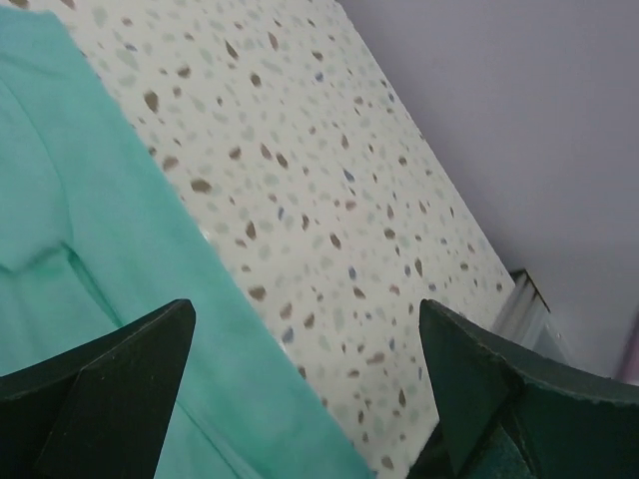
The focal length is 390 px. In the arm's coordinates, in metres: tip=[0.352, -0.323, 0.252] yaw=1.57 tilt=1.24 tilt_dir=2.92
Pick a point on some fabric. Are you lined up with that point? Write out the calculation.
Fabric: pixel (101, 243)
Where the gripper would land if lowered vertically: (165, 345)
Gap right in the image: about -0.064 m
Gap up in the image: about 0.083 m
Image right, in the arm's axes = (cos(yaw), sin(yaw)) = (cos(1.57), sin(1.57)) = (0.001, 1.000)
Image up, in the arm's axes = (-sin(yaw), cos(yaw)) = (-1.000, 0.001)
Move = gap right * image right + gap up * image up = -0.064 * (0.001, 1.000) + 0.083 * (-1.000, 0.001) = (-0.083, -0.064) m
New position = tip + move = (0.352, -0.323) + (-0.083, -0.064) = (0.269, -0.387) m
Length of the move = sqrt((-0.083)^2 + (-0.064)^2) = 0.105 m
Lined up (within 0.02 m)? 0.105 >= 0.02, so no
